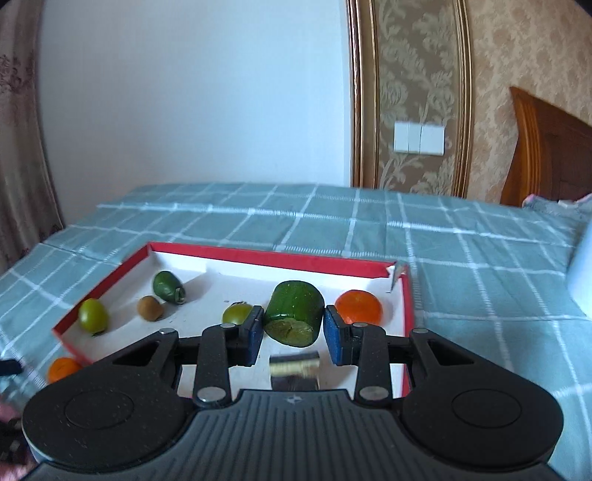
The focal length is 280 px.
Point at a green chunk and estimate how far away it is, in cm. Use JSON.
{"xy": [295, 311], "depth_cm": 12.8}
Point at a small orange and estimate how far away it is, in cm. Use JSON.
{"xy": [356, 306], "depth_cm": 22.2}
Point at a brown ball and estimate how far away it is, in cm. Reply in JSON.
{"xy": [151, 309], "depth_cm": 24.6}
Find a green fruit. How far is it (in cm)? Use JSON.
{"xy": [167, 286], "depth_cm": 26.7}
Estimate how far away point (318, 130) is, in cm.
81.2
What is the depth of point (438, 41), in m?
0.579
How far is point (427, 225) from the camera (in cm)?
42.4
